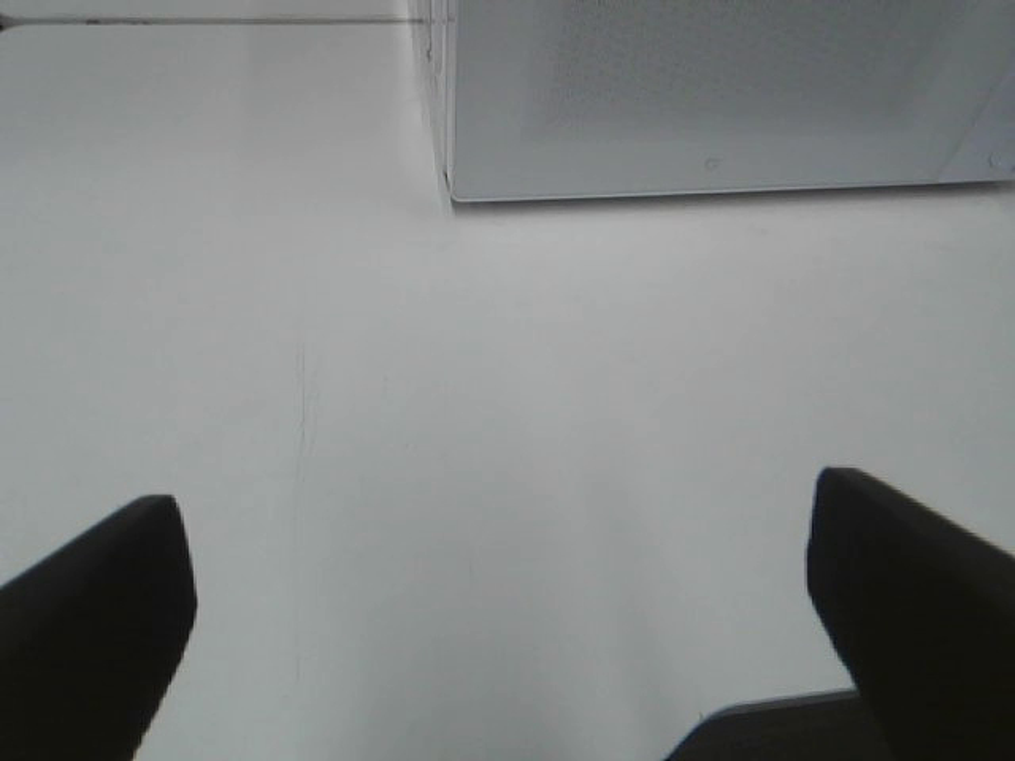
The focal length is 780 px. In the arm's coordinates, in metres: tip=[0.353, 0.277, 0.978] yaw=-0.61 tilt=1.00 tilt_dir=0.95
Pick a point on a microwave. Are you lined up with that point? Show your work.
Microwave: pixel (562, 99)
Going straight down, the gripper lands: below the picture
Offset right in the picture: about 0.042 m
Offset up in the picture: about 0.353 m
Picture right, in the arm's axes = (cos(yaw), sin(yaw)) = (cos(-0.61), sin(-0.61)) = (0.820, -0.573)
Picture up, in the arm's axes = (-sin(yaw), cos(yaw)) = (0.573, 0.820)
Move = offset right * picture right + offset up * picture up = 0.042 * (0.820, -0.573) + 0.353 * (0.573, 0.820) = (0.237, 0.265) m
Goal = tip + move = (0.353, 0.277) + (0.237, 0.265) = (0.590, 0.542) m
Length of the move = sqrt(0.237^2 + 0.265^2) = 0.356 m
Lined up (within 0.02 m)? 0.356 >= 0.02, so no
